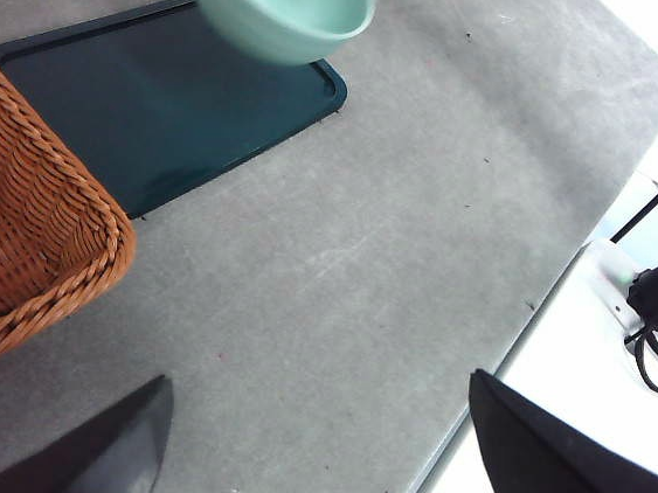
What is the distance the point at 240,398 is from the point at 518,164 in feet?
1.288

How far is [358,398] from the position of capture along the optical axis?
1.189 ft

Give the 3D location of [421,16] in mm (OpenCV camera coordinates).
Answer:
(108, -270, 636)

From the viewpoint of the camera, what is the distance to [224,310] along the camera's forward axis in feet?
1.172

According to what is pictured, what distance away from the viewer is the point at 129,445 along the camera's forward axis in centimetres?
9.8

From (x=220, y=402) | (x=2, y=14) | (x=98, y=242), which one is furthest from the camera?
(x=2, y=14)

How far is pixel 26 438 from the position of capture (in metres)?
0.278

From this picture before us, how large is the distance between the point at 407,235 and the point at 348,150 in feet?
0.311

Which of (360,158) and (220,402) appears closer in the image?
(220,402)

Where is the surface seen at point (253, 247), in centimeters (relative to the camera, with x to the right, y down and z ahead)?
(-5.6, 0.0, 39.0)

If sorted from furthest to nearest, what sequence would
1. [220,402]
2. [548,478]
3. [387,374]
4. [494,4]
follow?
[494,4] > [387,374] > [220,402] > [548,478]

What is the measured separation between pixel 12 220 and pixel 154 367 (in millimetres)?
124

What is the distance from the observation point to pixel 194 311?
13.73 inches

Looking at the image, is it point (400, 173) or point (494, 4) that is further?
point (494, 4)

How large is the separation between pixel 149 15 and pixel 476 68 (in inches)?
14.37

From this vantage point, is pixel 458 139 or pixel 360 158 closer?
pixel 360 158

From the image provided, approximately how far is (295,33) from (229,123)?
10.2 cm

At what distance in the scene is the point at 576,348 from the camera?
0.466 meters

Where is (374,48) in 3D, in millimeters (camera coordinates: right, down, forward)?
(48, -210, 570)

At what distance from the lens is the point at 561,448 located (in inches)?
3.37

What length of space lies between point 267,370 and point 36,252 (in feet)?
0.520

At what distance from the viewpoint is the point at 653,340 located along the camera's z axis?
49.9 centimetres

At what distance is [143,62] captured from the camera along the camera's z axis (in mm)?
433
